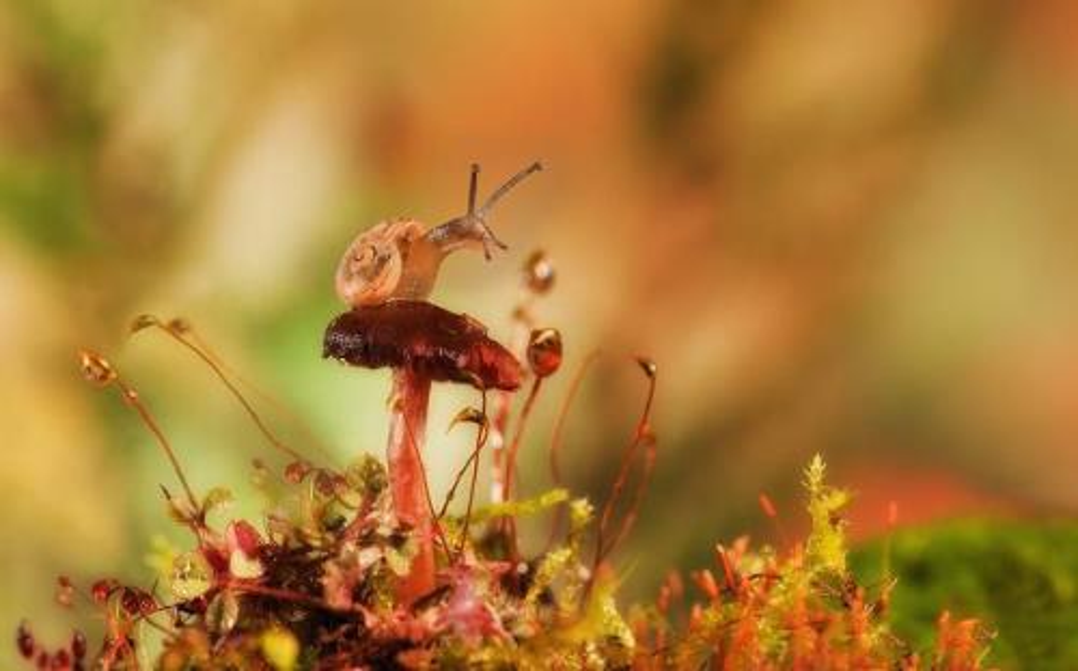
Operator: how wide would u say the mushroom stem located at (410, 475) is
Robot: 0.2 centimetres
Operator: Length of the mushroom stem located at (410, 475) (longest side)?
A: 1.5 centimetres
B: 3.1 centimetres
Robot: A: 1.5 centimetres
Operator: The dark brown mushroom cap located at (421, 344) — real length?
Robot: 1.2 centimetres
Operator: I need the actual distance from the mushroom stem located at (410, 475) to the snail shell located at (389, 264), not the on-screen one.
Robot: 1.4 centimetres
